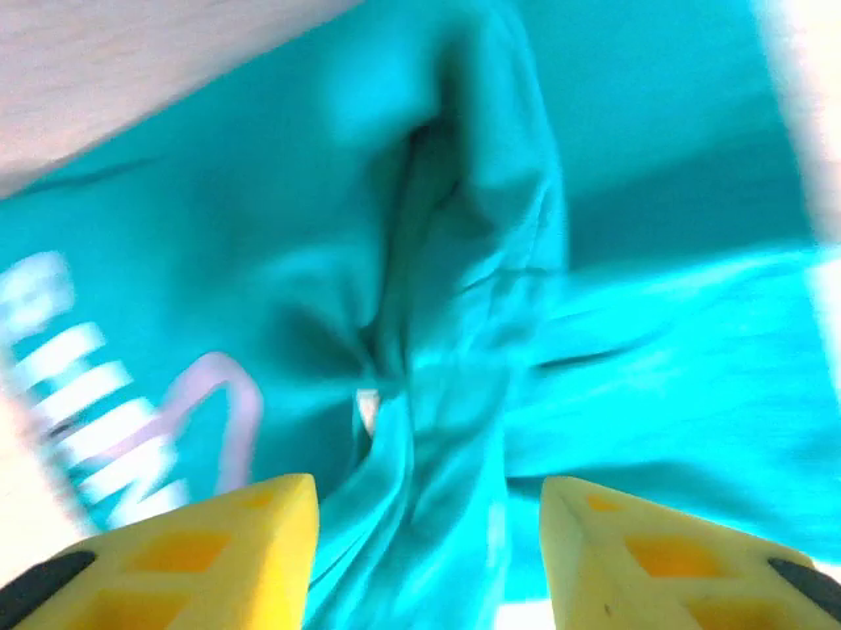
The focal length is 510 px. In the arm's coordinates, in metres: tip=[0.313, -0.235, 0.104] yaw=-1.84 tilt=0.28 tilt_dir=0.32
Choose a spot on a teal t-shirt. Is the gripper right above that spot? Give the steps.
Teal t-shirt: at (518, 219)
Spot straight below the gripper: (467, 361)
Gap right in the image: about 0.014 m
Gap up in the image: about 0.046 m
Image right, in the arm's axes = (cos(yaw), sin(yaw)) = (cos(-1.84), sin(-1.84)) = (-0.266, -0.964)
Image up, in the arm's axes = (-sin(yaw), cos(yaw)) = (0.964, -0.266)
Move = gap right * image right + gap up * image up = 0.014 * (-0.266, -0.964) + 0.046 * (0.964, -0.266) = (0.041, -0.026) m
Goal = tip + move = (0.313, -0.235) + (0.041, -0.026) = (0.354, -0.261) m
Length of the move = sqrt(0.041^2 + (-0.026)^2) = 0.049 m
Lined up (within 0.02 m)? 0.049 >= 0.02, so no
